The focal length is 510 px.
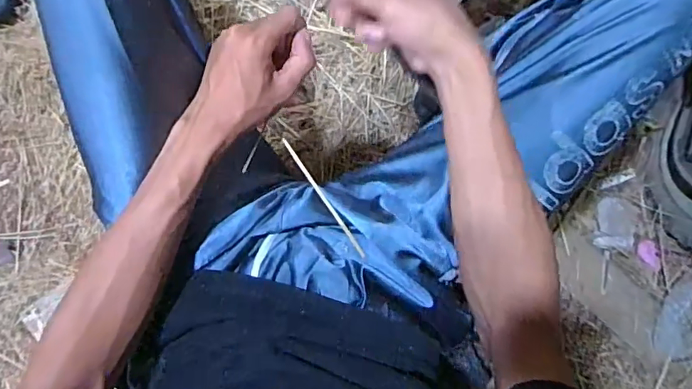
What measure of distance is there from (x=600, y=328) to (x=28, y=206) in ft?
3.148

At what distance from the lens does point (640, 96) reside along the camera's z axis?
42.5cm

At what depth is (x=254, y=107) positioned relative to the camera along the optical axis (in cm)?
40.7

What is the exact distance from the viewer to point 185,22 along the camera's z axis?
40.8 cm

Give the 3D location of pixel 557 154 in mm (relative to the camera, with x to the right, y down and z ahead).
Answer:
(176, -33, 433)

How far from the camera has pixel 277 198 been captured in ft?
1.595

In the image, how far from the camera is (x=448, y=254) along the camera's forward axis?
46.1 centimetres

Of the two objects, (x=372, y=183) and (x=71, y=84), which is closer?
(x=71, y=84)

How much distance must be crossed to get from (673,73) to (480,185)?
0.183 m

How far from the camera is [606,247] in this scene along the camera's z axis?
0.908 metres

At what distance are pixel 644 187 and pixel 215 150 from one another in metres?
0.835

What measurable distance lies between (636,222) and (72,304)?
2.998ft

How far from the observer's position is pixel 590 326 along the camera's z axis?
35.65 inches

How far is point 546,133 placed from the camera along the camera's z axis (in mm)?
435

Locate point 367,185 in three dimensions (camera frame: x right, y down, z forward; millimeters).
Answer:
(20, -9, 500)

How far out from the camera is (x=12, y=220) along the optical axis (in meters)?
0.735

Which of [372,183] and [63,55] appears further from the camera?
[372,183]

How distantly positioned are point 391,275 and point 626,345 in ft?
2.200

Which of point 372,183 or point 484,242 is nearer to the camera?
point 484,242

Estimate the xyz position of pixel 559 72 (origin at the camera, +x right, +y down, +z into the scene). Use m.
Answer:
(0.179, -0.103, 0.437)

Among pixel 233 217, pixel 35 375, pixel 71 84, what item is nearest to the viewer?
pixel 35 375

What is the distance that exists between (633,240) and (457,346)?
2.013ft

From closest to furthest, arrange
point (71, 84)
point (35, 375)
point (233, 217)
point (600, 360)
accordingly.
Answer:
point (35, 375)
point (71, 84)
point (233, 217)
point (600, 360)
